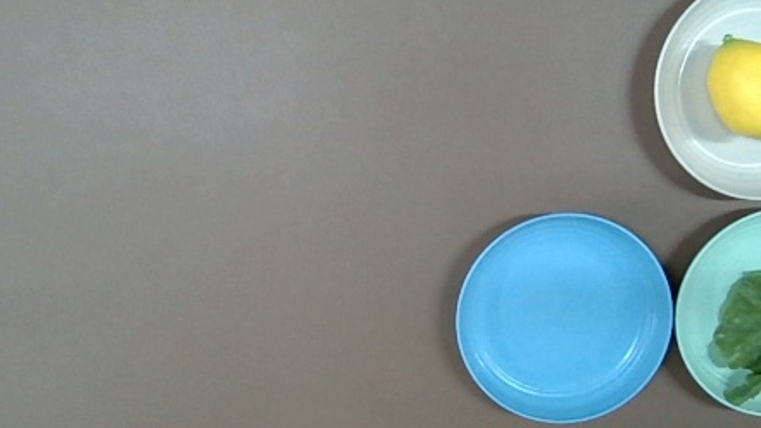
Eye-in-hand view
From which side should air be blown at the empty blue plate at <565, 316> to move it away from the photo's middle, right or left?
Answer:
left
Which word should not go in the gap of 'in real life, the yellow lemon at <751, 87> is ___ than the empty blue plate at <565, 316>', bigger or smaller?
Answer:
bigger
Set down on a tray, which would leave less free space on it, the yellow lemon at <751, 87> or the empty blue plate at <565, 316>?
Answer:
the empty blue plate
